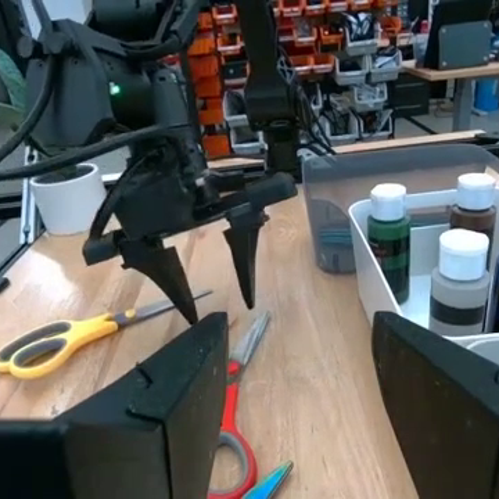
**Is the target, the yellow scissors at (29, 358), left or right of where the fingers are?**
Left

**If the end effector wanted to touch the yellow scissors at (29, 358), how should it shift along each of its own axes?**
Left: 196 mm, down: 157 mm, forward: 219 mm

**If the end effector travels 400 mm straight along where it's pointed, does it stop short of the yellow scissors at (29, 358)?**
No

